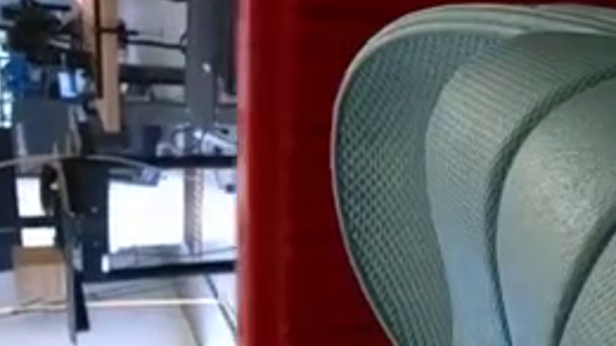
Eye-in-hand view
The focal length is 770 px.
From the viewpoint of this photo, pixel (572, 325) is 0.082 m away.
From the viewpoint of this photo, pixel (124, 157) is 3.290 m away.
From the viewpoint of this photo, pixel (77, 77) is 3.284 m away.
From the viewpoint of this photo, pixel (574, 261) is 0.085 m away.
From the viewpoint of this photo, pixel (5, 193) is 3.148 m away.
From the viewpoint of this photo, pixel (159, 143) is 3.416 m away.
